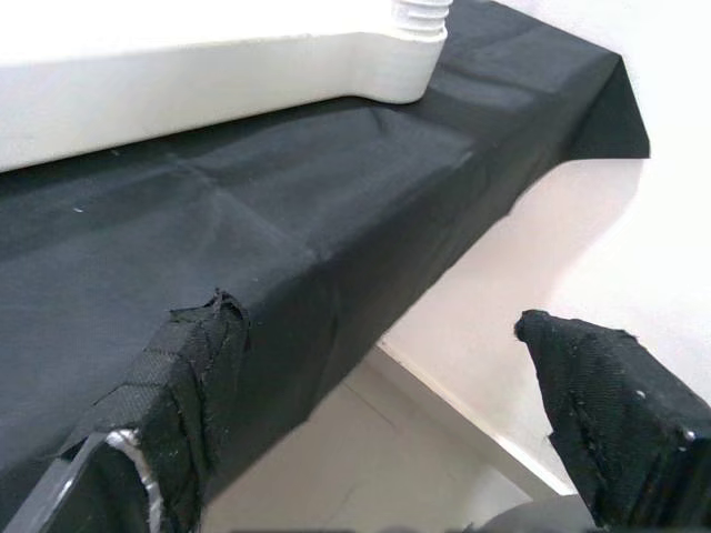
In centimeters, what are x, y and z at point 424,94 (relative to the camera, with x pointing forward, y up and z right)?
(30.7, 11.9, 4.3)

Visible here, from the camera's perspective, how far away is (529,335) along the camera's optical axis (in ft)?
0.343

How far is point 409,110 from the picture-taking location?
28.7 centimetres

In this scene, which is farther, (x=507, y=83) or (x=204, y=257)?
(x=507, y=83)

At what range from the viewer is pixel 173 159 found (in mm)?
201

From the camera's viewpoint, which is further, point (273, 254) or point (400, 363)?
point (400, 363)

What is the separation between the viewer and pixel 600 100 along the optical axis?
479 millimetres

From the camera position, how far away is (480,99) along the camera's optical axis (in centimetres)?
32.5

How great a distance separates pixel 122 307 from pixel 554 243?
0.593 metres

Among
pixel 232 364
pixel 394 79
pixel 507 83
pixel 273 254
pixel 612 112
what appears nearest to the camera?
pixel 232 364

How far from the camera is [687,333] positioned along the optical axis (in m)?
0.588

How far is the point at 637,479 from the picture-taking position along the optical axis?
69 mm

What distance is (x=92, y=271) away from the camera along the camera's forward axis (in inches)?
5.95

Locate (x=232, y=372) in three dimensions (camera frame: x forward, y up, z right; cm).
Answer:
(9.4, -2.1, -2.6)

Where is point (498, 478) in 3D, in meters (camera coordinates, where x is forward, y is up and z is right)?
(0.981, -0.444, 0.295)

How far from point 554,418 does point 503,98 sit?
29.9 cm

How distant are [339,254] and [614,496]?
0.440 ft

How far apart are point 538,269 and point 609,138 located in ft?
0.708

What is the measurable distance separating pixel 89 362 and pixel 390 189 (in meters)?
0.148

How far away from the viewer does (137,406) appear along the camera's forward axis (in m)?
0.064

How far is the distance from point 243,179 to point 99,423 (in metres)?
0.156

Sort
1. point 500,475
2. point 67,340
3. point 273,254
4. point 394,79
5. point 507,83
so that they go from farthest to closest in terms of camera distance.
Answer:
point 500,475, point 507,83, point 394,79, point 273,254, point 67,340

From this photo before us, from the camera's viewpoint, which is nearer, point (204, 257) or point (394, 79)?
point (204, 257)
